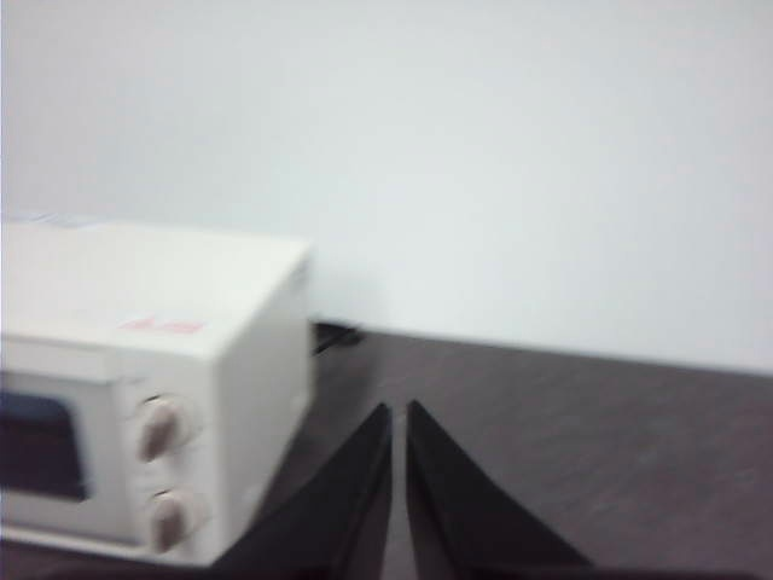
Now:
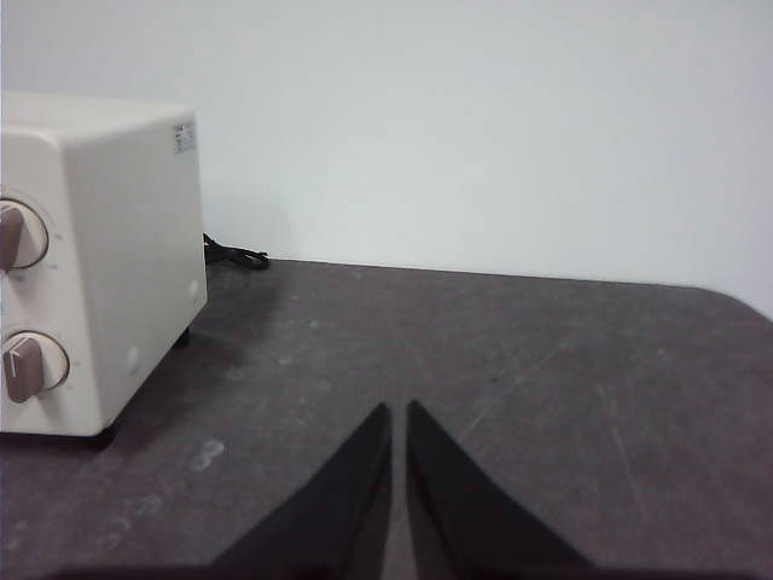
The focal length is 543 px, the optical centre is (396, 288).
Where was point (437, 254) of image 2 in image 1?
[524, 334]
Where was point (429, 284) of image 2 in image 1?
[514, 369]
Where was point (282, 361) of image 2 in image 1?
hidden
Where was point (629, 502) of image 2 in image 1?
out of view
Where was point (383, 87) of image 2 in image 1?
[480, 180]
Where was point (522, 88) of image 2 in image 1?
[622, 184]
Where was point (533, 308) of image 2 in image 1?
[620, 409]
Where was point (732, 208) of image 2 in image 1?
out of view
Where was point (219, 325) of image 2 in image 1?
[317, 417]
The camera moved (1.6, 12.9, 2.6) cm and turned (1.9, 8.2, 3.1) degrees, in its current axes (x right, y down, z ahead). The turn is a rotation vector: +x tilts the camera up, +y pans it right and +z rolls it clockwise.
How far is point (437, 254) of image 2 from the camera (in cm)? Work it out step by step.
In image 1: (524, 334)
Lens distortion: small
Without the rotation = (524, 334) rotated by (-1.9, -8.2, -3.1) degrees = (447, 346)
Shift in y = 346 − 254 = 92 px
Pixels from centre = 346 − 288 = 58 px
Depth = (focal length × move down − pixels from centre × move ahead) ÷ shift = (543 × 12.9 − 58 × 2.6) ÷ 92 = (7004.7 − 150.8) ÷ 92 = 6853.9 ÷ 92 = 74.5 cm
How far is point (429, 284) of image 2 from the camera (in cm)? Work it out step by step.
In image 1: (514, 369)
Lens distortion: small
Without the rotation = (514, 369) rotated by (-1.9, -8.2, -3.1) degrees = (440, 381)
Shift in y = 381 − 284 = 97 px
Pixels from centre = 381 − 288 = 93 px
Depth = (focal length × move down − pixels from centre × move ahead) ÷ shift = (543 × 12.9 − 93 × 2.6) ÷ 97 = (7004.7 − 241.8) ÷ 97 = 6762.9 ÷ 97 = 69.7 cm
